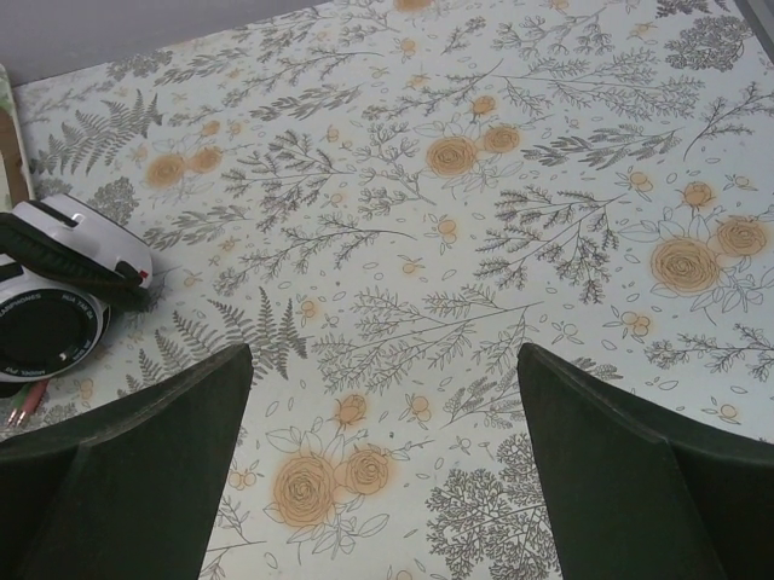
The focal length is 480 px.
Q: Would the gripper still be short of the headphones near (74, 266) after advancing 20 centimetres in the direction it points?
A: no
